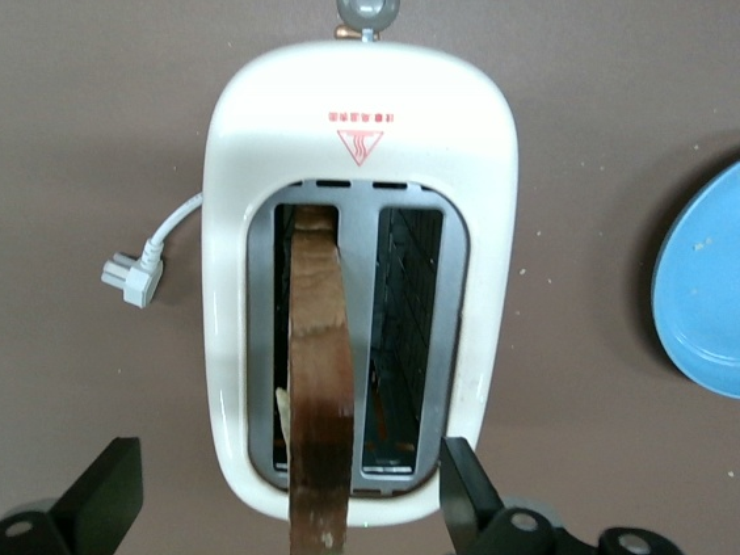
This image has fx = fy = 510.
(1) Are the gripper fingertips closer than 700 millimeters to the blue plate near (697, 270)? Yes or no?
Solution: Yes
